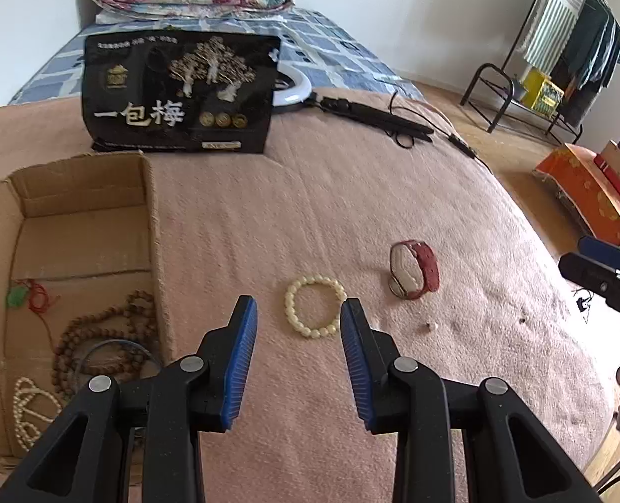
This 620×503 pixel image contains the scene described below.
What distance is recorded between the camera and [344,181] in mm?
389

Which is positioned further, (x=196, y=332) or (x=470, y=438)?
(x=196, y=332)

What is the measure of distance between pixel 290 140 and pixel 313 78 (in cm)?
29.0

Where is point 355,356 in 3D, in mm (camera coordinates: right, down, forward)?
(15, 33, 93)

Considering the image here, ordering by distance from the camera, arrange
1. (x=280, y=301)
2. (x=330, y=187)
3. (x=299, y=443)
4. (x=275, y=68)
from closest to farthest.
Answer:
1. (x=299, y=443)
2. (x=280, y=301)
3. (x=275, y=68)
4. (x=330, y=187)

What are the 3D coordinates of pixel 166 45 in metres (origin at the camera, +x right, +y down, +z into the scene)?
(-0.156, -0.222, 0.255)

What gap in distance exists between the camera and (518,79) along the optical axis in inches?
59.68

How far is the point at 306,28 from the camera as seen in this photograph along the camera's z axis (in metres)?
0.93

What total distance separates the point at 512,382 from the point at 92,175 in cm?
48.7

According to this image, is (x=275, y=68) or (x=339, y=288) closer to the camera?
(x=339, y=288)

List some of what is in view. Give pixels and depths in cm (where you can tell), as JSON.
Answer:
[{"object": "red-strapped watch", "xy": [414, 270]}, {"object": "black snack bag", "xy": [180, 92], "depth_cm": 29.7}, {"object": "cardboard box", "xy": [85, 232], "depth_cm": 24.1}, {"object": "pink blanket", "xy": [296, 212], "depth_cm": 33.2}, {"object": "cream bead bracelet", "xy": [314, 307]}, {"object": "white pearl strand", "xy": [27, 405]}]

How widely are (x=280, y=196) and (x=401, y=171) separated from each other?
0.671 ft

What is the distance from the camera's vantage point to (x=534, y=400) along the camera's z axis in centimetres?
26.0

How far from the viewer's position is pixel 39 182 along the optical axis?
0.685ft

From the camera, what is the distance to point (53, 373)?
0.16 meters

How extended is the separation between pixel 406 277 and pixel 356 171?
0.17m

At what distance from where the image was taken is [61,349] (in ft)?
0.58

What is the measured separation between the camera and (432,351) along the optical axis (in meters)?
0.27
